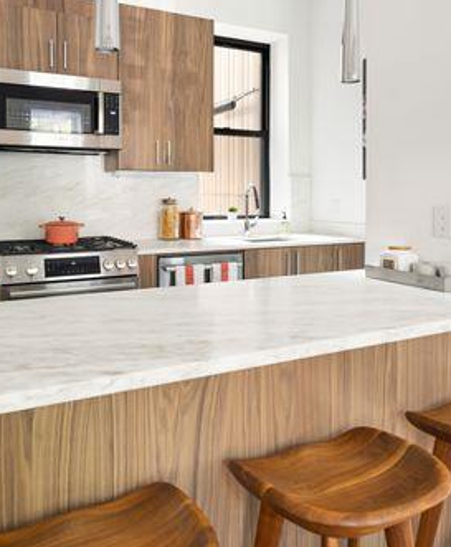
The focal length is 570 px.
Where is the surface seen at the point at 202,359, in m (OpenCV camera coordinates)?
(-0.05, 0.16, 1.11)

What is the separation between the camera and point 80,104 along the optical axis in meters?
3.19

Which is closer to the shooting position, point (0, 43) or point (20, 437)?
point (20, 437)

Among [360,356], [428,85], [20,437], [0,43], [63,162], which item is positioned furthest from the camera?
[63,162]

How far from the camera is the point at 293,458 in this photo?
1.38 meters

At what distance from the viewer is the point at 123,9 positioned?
324 cm

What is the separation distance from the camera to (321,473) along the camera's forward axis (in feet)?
4.33

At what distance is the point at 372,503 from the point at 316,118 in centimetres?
386

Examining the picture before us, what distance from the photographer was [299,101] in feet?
15.0

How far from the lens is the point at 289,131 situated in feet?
14.9

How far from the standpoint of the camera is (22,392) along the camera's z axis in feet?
3.08

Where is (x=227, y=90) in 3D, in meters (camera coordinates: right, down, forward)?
(0.01, -1.53, 4.55)

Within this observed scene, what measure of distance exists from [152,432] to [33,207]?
253 centimetres

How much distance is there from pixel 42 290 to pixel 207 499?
1.79m

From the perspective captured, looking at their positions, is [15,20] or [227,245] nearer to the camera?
[15,20]

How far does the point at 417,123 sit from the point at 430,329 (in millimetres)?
1005

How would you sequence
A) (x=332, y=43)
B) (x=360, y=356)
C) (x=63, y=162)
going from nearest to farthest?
(x=360, y=356), (x=63, y=162), (x=332, y=43)

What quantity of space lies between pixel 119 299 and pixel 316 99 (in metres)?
3.44

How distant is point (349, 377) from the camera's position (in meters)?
1.58

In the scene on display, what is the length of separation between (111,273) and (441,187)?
1755 millimetres

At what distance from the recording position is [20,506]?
1123mm

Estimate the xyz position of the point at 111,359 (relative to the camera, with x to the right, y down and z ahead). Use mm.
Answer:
(-220, 156, 1101)

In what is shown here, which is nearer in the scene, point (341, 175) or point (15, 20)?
point (15, 20)
